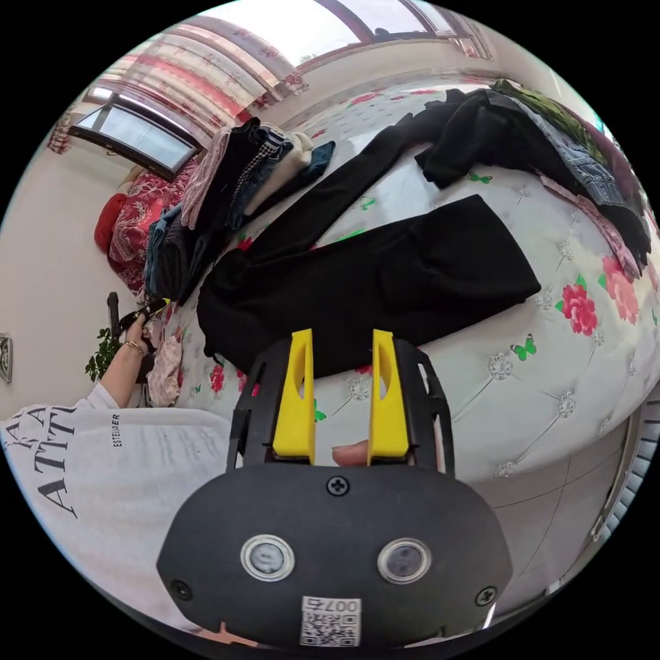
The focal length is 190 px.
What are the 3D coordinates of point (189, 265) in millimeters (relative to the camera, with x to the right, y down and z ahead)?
(-963, -481, 1057)

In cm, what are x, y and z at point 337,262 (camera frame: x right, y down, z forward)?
(2.0, -21.0, 53.7)

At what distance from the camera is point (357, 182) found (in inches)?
23.23

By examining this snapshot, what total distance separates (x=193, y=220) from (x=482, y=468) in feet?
4.725

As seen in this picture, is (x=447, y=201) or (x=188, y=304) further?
(x=188, y=304)

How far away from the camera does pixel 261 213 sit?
0.937 m

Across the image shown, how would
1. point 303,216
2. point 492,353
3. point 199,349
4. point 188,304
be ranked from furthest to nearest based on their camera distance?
point 188,304 → point 199,349 → point 303,216 → point 492,353

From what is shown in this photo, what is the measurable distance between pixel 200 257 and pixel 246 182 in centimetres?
61.7

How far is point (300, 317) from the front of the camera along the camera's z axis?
0.552 m

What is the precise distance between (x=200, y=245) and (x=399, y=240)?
1.202 meters

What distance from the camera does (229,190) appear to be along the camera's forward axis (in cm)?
70.8

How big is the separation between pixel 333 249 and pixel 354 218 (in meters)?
0.146

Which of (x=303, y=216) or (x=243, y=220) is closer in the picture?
(x=303, y=216)

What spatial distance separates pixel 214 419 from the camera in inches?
18.25

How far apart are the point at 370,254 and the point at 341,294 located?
136 mm

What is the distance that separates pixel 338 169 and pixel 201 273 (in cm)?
113.5

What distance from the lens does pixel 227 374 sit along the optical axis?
0.720m

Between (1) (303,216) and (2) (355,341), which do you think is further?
(1) (303,216)

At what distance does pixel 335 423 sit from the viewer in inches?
17.31

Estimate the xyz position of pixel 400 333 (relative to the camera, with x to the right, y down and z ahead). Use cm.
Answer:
(15.3, -0.6, 40.9)

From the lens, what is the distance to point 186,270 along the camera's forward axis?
3.446ft

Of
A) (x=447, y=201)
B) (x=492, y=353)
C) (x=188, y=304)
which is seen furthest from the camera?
(x=188, y=304)

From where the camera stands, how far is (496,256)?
303 millimetres
